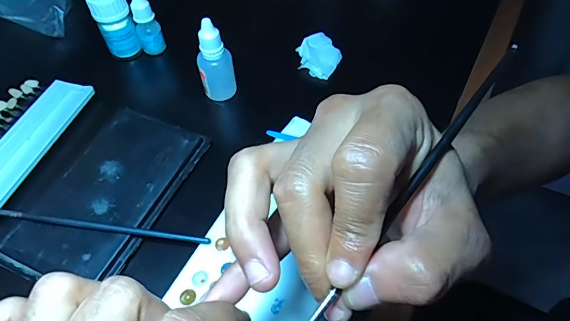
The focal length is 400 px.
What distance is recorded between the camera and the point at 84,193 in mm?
307

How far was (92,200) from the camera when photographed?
30.2 cm

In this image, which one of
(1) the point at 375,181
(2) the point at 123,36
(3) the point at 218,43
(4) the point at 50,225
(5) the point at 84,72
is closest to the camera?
(1) the point at 375,181

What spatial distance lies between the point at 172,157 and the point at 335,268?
214 millimetres

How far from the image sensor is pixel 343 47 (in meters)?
0.773

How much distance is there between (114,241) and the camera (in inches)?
11.21

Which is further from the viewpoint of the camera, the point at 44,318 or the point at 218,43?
the point at 218,43

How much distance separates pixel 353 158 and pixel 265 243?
4.5 cm

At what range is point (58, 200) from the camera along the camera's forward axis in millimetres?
302

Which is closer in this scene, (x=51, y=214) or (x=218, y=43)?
(x=51, y=214)

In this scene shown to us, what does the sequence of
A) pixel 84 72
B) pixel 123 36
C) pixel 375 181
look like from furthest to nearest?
pixel 84 72 → pixel 123 36 → pixel 375 181

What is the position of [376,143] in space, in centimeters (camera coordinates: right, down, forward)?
(3.1, -0.6, 13.4)

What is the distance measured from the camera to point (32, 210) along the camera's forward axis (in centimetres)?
29.7

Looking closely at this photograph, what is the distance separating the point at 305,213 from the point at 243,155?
3.4cm

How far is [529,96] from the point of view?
28.6cm

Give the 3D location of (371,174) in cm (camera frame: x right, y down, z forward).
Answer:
(2.9, 0.5, 13.1)

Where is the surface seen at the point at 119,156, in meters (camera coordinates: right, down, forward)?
(-0.134, -0.003, 0.325)

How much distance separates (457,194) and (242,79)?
2.091ft

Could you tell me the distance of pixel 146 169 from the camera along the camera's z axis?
0.318 meters

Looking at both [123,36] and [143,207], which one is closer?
[143,207]

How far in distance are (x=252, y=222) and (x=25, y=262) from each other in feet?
0.715

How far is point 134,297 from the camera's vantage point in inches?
5.83

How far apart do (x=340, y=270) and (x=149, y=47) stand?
1.143 ft
